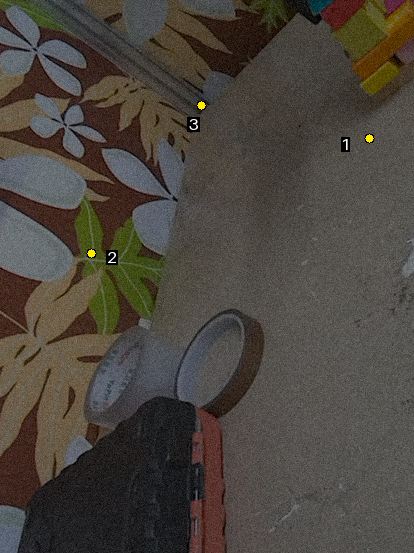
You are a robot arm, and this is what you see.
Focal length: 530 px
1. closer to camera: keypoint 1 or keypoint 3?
Keypoint 1
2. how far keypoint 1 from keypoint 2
About 357 millimetres
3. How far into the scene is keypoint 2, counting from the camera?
About 674 millimetres
